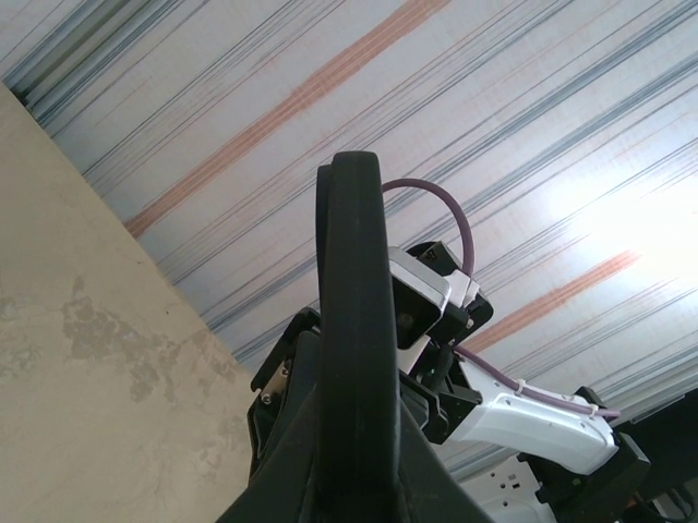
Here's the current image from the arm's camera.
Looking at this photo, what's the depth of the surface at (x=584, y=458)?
The distance between the camera and the surface at (x=584, y=458) comes out to 42.6 cm.
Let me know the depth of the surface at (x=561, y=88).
Along the camera's viewing axis, the surface at (x=561, y=88) is 65.0 cm out.
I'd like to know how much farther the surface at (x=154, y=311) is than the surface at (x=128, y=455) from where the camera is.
Along the optical axis, the surface at (x=154, y=311) is offset behind the surface at (x=128, y=455) by 16.8 cm.
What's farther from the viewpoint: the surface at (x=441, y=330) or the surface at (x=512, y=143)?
Of the surface at (x=441, y=330) and the surface at (x=512, y=143), the one sitting further away is the surface at (x=512, y=143).
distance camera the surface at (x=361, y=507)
The z-distance from the camera to the surface at (x=361, y=507) is 5.7 cm.
